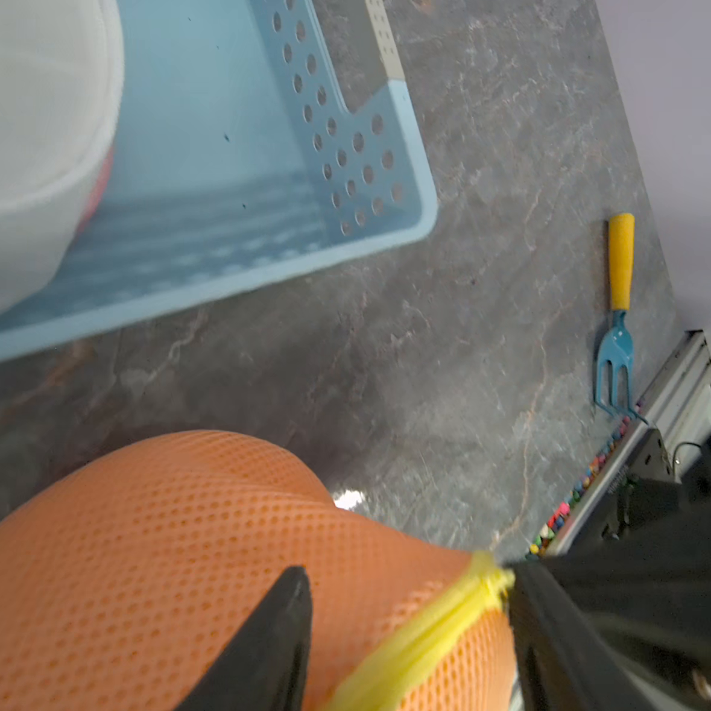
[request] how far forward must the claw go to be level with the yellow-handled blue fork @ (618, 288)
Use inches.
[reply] 14.1 inches
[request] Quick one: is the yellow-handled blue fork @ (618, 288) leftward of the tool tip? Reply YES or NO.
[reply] NO
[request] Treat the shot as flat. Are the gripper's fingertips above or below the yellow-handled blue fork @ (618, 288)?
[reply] below
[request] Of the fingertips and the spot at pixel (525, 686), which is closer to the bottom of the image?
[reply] the spot at pixel (525, 686)
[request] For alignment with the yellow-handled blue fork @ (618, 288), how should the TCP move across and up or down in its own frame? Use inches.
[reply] right by 8.9 inches, then down by 1.9 inches
